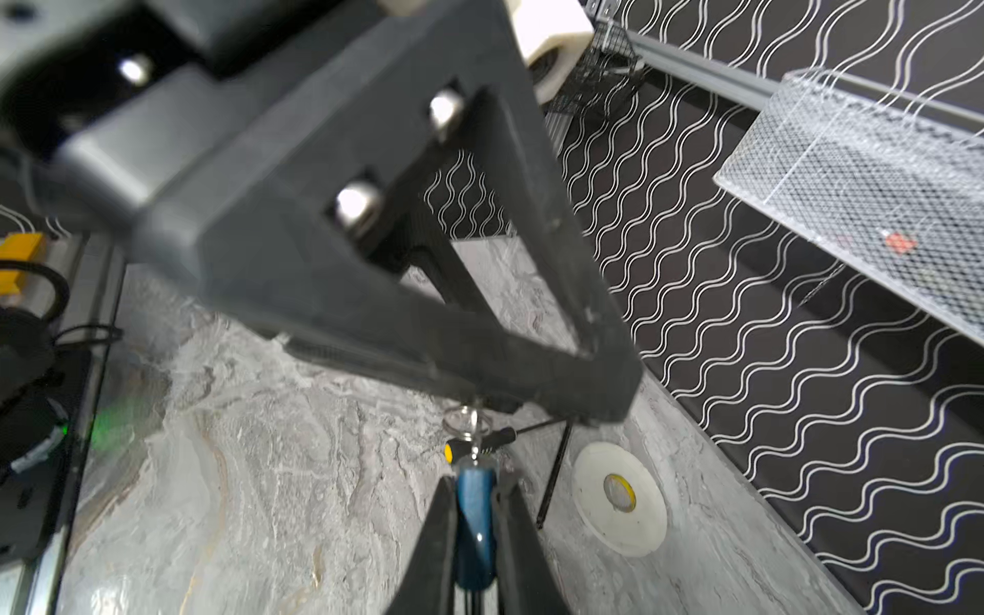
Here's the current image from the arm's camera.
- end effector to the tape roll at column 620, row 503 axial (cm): 20
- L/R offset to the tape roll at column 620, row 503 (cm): right: 18
